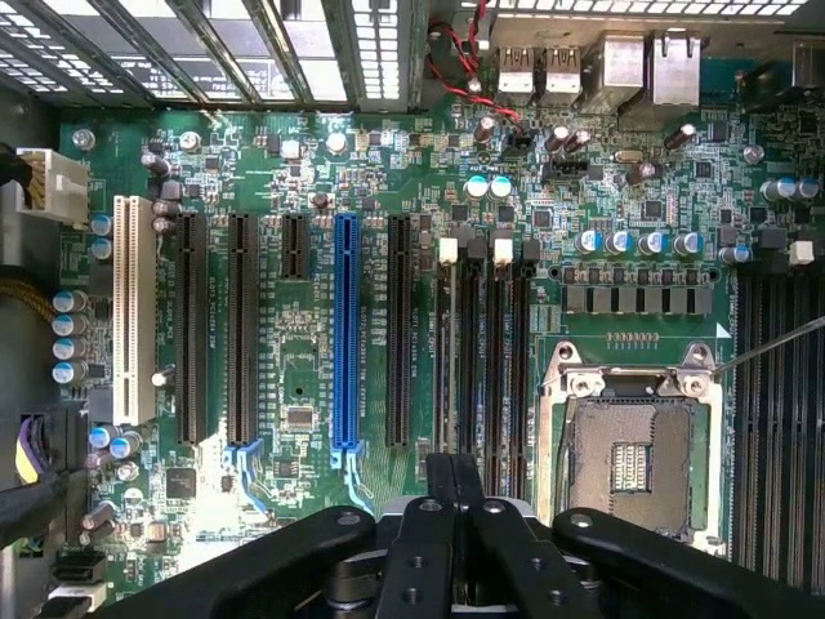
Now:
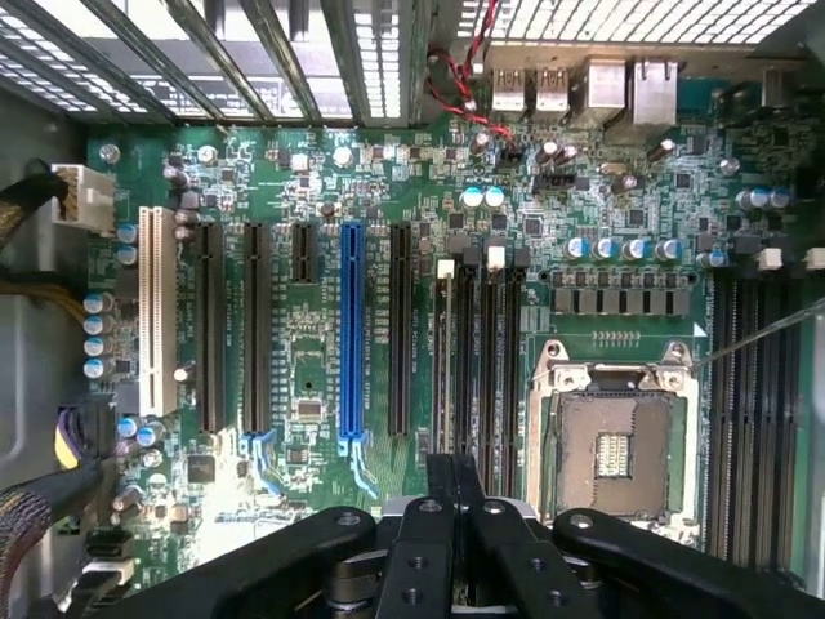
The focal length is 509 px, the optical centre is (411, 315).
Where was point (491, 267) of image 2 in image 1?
[498, 262]
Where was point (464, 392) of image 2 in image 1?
[469, 399]
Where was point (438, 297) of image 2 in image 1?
[441, 294]
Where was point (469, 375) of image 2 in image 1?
[474, 380]
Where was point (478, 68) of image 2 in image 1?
[484, 45]
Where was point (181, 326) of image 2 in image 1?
[160, 327]
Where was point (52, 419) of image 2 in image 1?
[14, 429]
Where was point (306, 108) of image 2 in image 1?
[297, 91]
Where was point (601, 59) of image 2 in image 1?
[617, 35]
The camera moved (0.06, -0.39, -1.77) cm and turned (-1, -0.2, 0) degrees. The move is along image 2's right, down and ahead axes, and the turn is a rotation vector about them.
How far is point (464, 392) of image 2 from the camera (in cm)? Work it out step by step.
Same point in image 1: (469, 399)
Lens distortion: small
Corrected for the turn = (469, 399) rotated by (1, 0.2, 0) degrees = (471, 390)
Parallax in x = 471 − 464 = 7 px, too small to triangulate
Estimated depth ≈ 22.2 cm
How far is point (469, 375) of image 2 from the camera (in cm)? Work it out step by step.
Same point in image 1: (474, 380)
Lens distortion: small
Corrected for the turn = (474, 380) rotated by (1, 0.2, 0) degrees = (476, 371)
Parallax in x = 476 − 469 = 7 px, too small to triangulate
Estimated depth ≈ 22.2 cm
